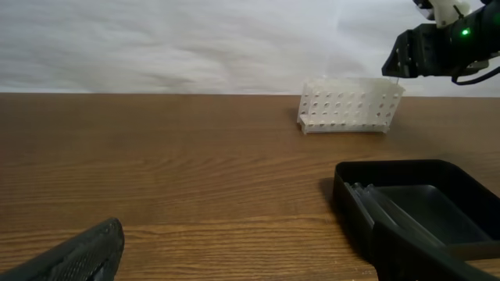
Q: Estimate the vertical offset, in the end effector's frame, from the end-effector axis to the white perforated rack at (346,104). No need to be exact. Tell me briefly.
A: Move 3 in down.
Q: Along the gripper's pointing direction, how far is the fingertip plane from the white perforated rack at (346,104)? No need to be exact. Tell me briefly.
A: That'd be 15 in.
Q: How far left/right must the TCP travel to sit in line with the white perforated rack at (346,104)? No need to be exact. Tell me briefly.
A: Something like 7 in right.
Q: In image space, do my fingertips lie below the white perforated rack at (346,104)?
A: Yes.
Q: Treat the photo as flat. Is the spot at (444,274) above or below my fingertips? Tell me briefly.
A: The spot at (444,274) appears below the fingertips in the photo.
